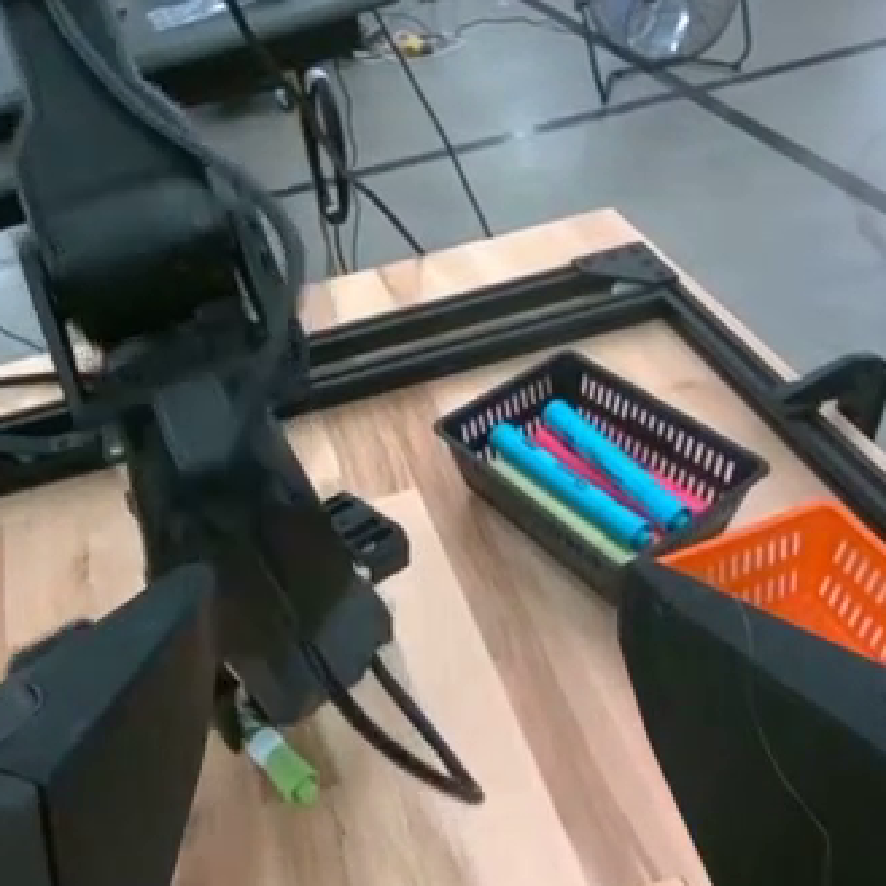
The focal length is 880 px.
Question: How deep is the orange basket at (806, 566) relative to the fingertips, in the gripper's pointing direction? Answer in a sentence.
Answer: The forward distance from the fingertips along the approach axis to the orange basket at (806, 566) is 292 mm.

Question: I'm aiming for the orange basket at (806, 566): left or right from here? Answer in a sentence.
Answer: The orange basket at (806, 566) is positioned to the gripper's right.

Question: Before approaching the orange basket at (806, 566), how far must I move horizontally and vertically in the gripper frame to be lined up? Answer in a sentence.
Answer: To center the orange basket at (806, 566) on the tool axis, the gripper moves 227 mm right and 158 mm down.

